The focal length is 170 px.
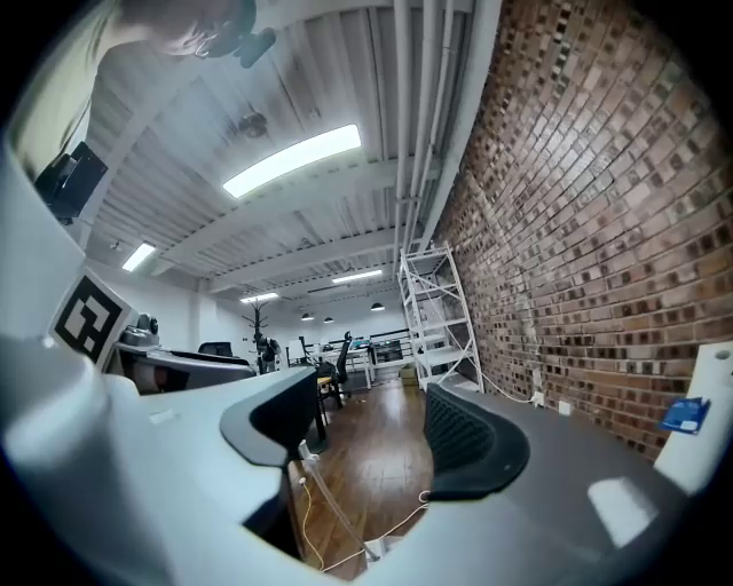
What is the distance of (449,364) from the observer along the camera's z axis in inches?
100.00

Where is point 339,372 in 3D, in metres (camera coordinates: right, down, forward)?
(-0.451, 1.408, 2.668)

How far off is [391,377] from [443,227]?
3117 mm

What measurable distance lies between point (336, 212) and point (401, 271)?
1401 mm

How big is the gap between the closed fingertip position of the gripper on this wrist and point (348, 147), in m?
1.446

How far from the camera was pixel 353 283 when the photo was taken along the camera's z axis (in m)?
4.543

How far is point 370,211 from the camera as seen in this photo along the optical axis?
277.0 centimetres

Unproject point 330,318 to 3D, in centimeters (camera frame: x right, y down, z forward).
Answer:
(-95.8, 83.8, 445.2)

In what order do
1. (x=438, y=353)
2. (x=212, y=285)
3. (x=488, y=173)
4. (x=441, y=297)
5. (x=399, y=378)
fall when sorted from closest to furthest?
(x=488, y=173) → (x=438, y=353) → (x=441, y=297) → (x=399, y=378) → (x=212, y=285)

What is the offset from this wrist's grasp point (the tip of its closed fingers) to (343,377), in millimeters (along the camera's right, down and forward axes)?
(-388, 1433, 2552)

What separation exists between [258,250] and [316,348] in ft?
8.470

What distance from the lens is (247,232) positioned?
8.508 feet

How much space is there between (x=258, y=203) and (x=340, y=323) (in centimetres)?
333.5

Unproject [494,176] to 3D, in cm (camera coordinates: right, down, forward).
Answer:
(88.6, -76.8, 93.8)

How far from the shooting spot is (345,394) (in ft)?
9.316

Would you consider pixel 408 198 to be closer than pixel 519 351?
No

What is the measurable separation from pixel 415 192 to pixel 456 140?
30.07 inches

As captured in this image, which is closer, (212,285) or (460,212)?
(460,212)

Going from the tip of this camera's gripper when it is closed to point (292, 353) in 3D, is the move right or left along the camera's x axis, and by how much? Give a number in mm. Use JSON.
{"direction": "left", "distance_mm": 709}

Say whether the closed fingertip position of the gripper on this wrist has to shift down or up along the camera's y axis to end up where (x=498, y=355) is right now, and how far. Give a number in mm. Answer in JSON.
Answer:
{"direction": "down", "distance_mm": 564}

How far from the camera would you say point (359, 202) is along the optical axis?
2496 millimetres

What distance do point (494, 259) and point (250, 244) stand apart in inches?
146.88

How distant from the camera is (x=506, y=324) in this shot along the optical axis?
1157 millimetres

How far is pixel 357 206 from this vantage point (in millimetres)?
2606

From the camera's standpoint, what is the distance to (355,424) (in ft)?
5.713

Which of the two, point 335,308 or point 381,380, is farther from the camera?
point 335,308

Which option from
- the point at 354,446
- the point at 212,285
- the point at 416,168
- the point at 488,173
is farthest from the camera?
the point at 212,285
